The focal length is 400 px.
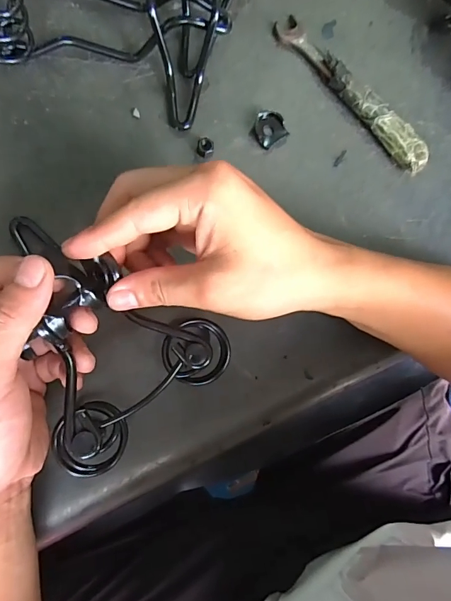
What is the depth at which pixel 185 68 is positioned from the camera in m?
0.329

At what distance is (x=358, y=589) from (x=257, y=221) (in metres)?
0.375

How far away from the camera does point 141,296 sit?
0.219 m

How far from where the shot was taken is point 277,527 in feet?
1.404

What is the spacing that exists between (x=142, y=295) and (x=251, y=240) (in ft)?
0.221

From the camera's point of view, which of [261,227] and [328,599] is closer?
[261,227]

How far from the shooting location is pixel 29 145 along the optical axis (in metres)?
0.301

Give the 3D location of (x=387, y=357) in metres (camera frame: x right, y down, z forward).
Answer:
(0.131, 0.047, 0.327)

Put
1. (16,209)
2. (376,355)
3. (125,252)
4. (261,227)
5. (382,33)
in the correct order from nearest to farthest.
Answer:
(261,227), (125,252), (16,209), (376,355), (382,33)

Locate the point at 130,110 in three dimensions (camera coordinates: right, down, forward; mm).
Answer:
(-76, -150, 318)

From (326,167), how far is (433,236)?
0.107 metres

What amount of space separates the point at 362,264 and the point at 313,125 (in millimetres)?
170

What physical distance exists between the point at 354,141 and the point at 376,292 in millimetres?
173

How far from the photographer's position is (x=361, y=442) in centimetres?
41.2

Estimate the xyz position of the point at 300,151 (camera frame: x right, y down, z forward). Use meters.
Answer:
(0.061, -0.123, 0.337)

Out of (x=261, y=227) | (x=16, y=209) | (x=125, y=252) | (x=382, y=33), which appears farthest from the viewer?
(x=382, y=33)

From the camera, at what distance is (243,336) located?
298 mm

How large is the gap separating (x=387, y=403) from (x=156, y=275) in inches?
11.87

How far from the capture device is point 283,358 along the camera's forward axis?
1.001 feet

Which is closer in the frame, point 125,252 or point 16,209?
point 125,252

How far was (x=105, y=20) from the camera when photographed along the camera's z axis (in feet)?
1.072

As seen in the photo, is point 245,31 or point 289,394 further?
point 245,31

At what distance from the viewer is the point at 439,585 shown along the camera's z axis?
0.310 meters
